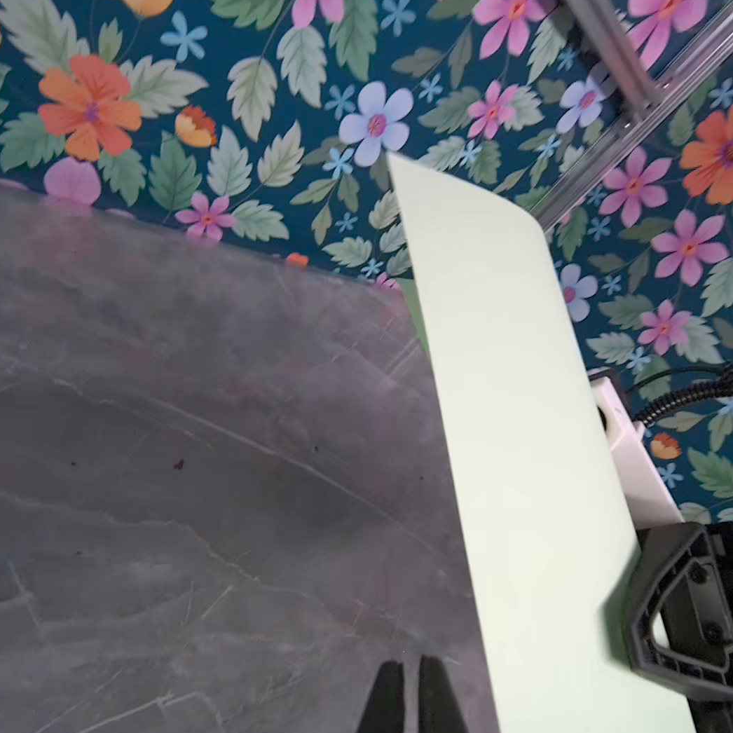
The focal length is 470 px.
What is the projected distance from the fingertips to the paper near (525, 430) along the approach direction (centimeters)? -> around 8.7 centimeters
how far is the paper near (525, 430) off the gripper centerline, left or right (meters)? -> 0.038 meters right
